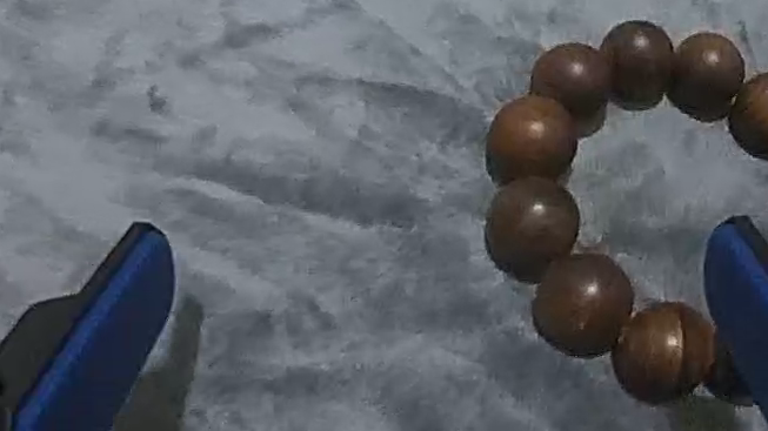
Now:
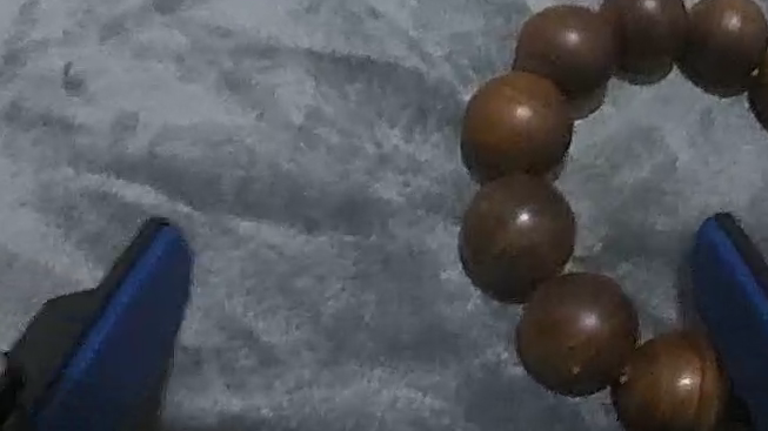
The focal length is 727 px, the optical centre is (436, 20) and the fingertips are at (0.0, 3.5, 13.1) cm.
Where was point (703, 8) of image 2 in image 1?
[687, 47]
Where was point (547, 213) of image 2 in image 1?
[557, 205]
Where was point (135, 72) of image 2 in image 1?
[211, 95]
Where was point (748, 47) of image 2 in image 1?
[725, 78]
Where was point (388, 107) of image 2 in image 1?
[428, 126]
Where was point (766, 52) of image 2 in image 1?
[741, 82]
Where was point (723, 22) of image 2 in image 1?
[704, 58]
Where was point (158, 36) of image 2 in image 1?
[230, 67]
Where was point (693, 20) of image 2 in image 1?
[678, 56]
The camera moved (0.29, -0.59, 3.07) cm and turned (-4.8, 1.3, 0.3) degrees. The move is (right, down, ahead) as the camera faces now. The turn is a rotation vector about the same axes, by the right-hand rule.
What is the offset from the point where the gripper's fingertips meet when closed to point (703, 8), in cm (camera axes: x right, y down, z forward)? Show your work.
In image 1: (687, 47)
Lens distortion: small
Corrected for the turn = (687, 47) rotated by (4.8, -1.3, -0.3) degrees = (669, -15)
Parallax in x = 669 - 703 = -34 px
Pixels from centre = 669 - 436 = 233 px
Depth = (focal length * move right - pixels from centre * move ahead) / parallax = (727 * 0.29 - 233 * 3.07) / (-34) = (210.83 - 715.31) / (-34) = -504.48 / (-34) = 14.8 cm
Right of the camera ≈ 5.7 cm
Down from the camera ≈ -0.3 cm
Offset = (right, down, depth) - fingertips = (5.7, -0.3, 14.8) - (0.0, 3.5, 13.1) = (5.7, -3.8, 1.7) cm
Between the fingers? no
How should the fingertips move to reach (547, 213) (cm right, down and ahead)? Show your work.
In image 1: (557, 205)
Lens distortion: small
Corrected for the turn = (557, 205) rotated by (4.8, -1.3, -0.3) degrees = (539, 140)
Parallax in y = 140 - 213 = -73 px
Pixels from centre = 140 - 20 = 120 px
Depth = (focal length * move down - pixels from centre * move ahead) / parallax = (727 * (-0.59) - 120 * 3.07) / (-73) = (-428.93 - 368.4) / (-73) = -797.33 / (-73) = 10.9 cm
Right of the camera = (x - centre x) * depth / focal length = (547 - 436) * 10.9 / 727 = 1.7 cm
Down from the camera = (y - centre y) * depth / focal length = (213 - 20) * 10.9 / 727 = 2.9 cm
Offset = (right, down, depth) - fingertips = (1.7, 2.9, 10.9) - (0.0, 3.5, 13.1) = (1.7, -0.6, -2.2) cm
Between the fingers? maybe
